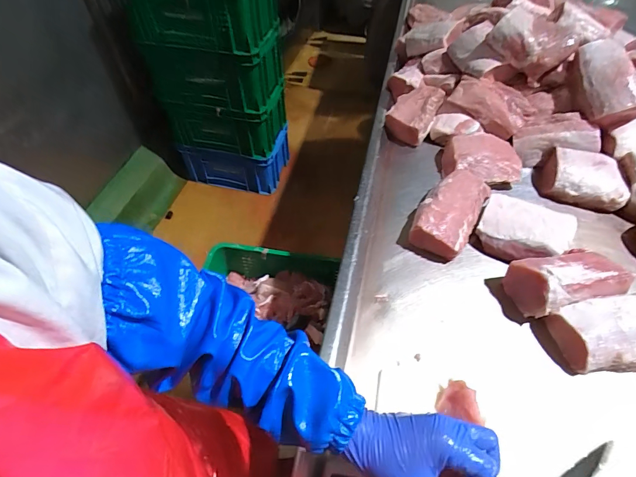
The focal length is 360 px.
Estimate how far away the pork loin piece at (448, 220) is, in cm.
72.4
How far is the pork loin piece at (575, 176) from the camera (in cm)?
76.7
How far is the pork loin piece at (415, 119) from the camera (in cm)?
90.8
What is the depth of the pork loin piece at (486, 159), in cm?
81.2
